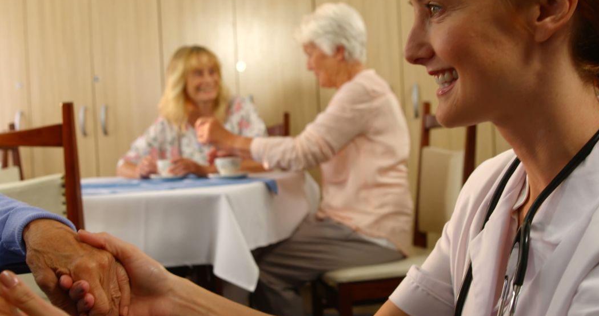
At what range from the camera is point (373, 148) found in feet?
7.91

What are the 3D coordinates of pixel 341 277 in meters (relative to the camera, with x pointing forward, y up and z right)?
(2.17, -0.40, 0.14)

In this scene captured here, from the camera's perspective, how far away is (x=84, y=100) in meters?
4.01

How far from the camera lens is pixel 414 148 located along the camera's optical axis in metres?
3.69

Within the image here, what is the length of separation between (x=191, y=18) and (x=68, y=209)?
2.50 m

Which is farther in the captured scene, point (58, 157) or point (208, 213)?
point (58, 157)

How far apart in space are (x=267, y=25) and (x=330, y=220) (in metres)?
1.79

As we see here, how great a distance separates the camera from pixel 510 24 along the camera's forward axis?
0.75 m

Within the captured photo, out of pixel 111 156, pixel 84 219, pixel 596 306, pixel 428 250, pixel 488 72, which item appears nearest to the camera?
pixel 596 306

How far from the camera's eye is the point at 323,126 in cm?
241

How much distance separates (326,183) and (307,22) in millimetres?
681

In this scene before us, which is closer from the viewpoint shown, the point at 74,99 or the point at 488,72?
the point at 488,72

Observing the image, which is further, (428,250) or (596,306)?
(428,250)

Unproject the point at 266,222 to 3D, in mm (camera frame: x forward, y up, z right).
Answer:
(2180, -220, -112)

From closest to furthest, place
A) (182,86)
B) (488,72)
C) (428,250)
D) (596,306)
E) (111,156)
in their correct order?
(596,306) → (488,72) → (428,250) → (182,86) → (111,156)

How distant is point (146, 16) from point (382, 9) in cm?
143

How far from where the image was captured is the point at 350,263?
2.25 meters

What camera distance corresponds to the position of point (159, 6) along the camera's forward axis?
3.90 meters

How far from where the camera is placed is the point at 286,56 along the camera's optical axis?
3.81 meters

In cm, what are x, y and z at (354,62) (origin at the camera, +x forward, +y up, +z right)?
(262, 39, 23)

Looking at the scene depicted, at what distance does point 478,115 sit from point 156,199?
4.29ft

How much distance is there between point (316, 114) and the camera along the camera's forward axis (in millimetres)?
3744

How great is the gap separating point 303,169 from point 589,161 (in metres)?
1.80
